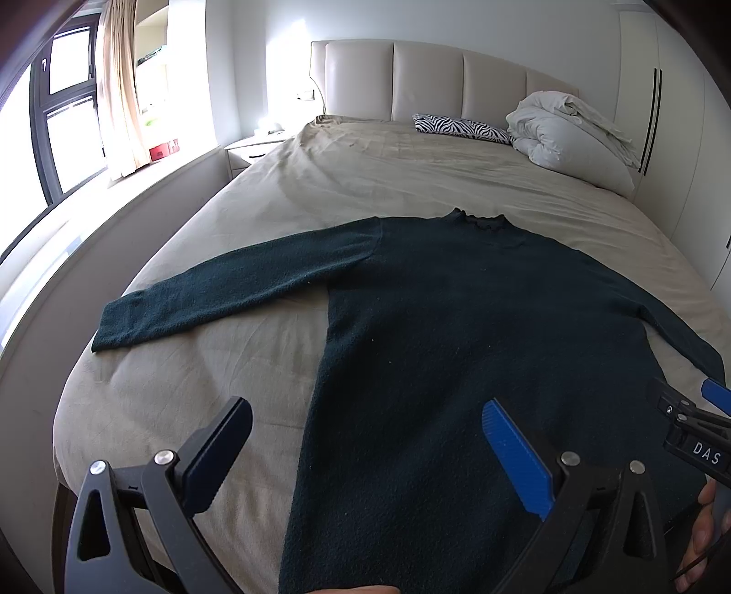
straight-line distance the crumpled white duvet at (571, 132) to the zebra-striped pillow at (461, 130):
71.1 centimeters.
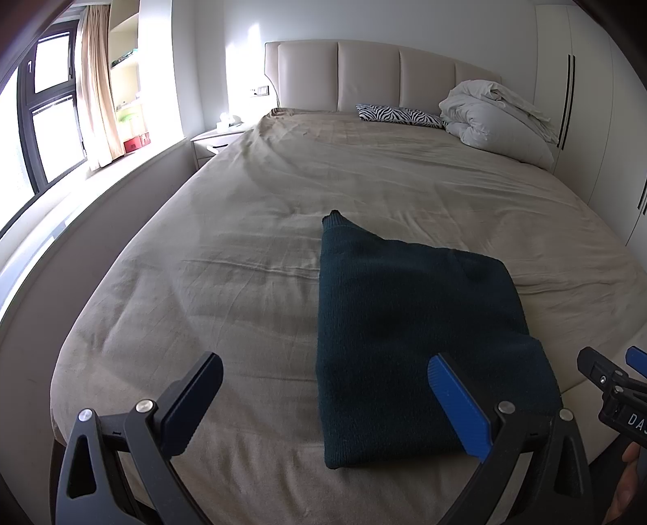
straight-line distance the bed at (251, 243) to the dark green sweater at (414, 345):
28.4 centimeters.
